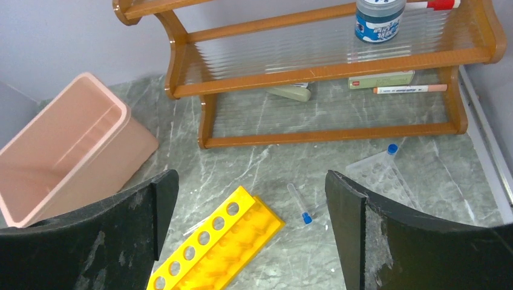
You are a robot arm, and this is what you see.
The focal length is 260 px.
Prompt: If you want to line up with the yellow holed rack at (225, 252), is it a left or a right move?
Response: left

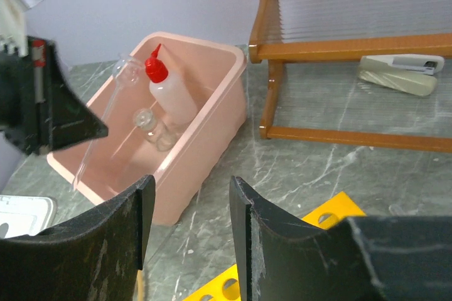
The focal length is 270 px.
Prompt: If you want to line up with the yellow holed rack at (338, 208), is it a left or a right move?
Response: right

